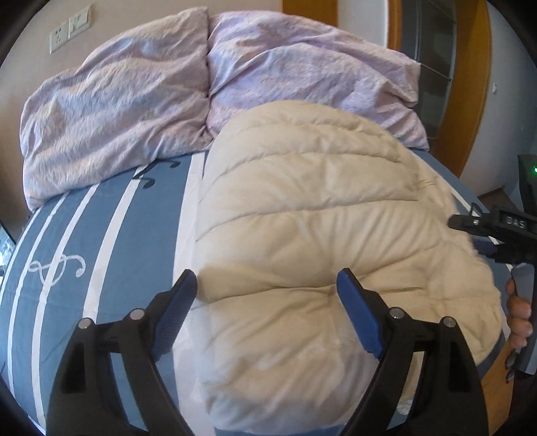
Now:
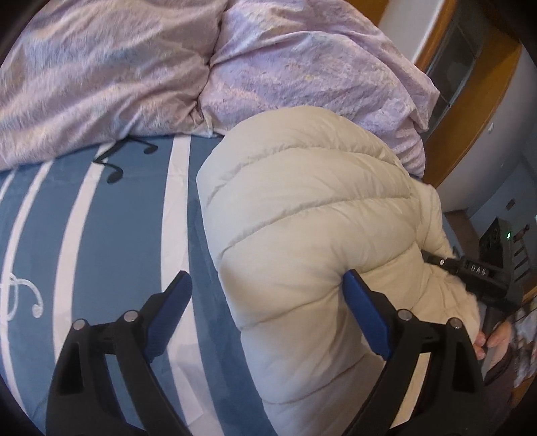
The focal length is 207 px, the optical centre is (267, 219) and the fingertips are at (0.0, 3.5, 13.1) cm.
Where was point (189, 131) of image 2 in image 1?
[202, 148]
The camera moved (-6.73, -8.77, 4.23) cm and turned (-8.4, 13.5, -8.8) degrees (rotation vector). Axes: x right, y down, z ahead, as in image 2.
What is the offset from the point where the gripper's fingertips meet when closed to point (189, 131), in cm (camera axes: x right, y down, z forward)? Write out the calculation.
Same point in image 1: (202, 148)
Lens distortion: significant, but it mostly cancels in the depth
Without the rotation = (202, 148) rotated by (8.4, -13.5, 8.8) degrees = (153, 86)
Parallax in y = 86 - 131 = -45 px
Pixels from centre = 86 - 219 = -133 px
Depth = (focal length * move down - pixels from centre * move ahead) / parallax = (207 * (-8.77) - (-133) * 4.23) / (-45) = (-1815.39 - (-562.59)) / (-45) = -1252.8 / (-45) = 27.8 cm
Right of the camera: about -11.9 cm
Down from the camera: about -13.4 cm
From the fingertips = (right, down, depth) - fingertips = (-11.9, -13.4, 27.8) - (0.0, 3.5, 13.1) = (-11.9, -16.9, 14.7) cm
Between the fingers? no
